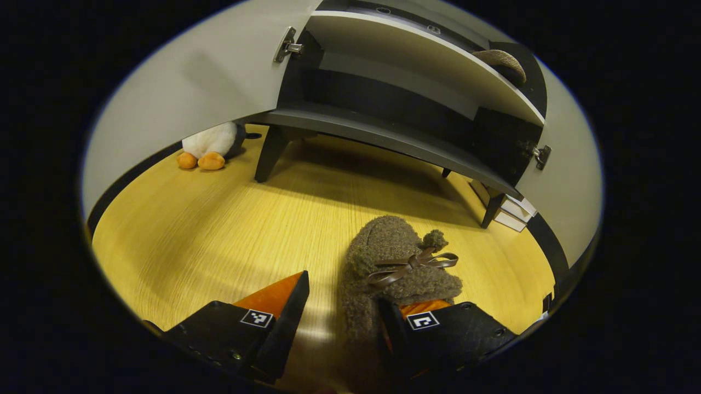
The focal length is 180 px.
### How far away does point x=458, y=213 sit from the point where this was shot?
Around 31.9cm

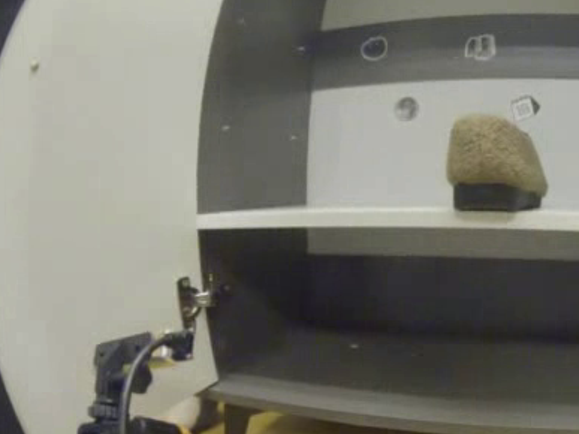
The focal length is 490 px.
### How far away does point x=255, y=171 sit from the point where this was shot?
Around 64.5cm

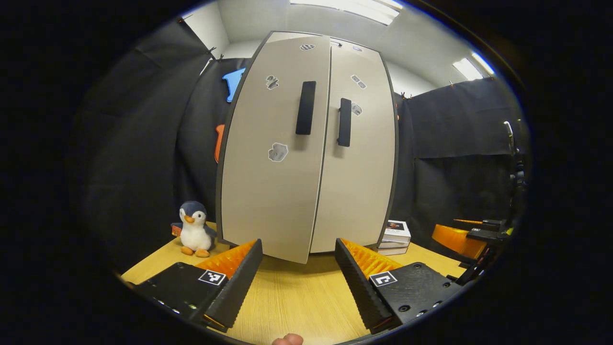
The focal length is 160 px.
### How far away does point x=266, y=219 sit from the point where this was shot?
Around 31.6cm

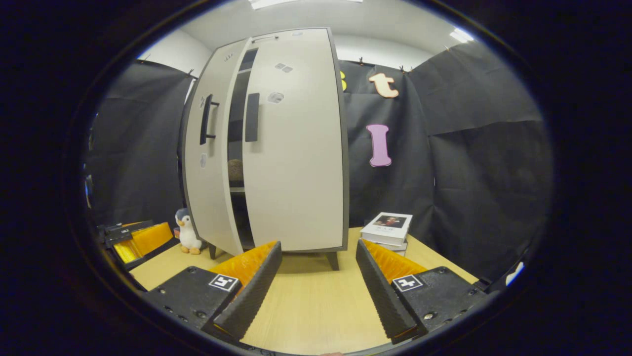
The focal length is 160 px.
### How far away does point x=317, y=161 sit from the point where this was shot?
Around 38.4cm

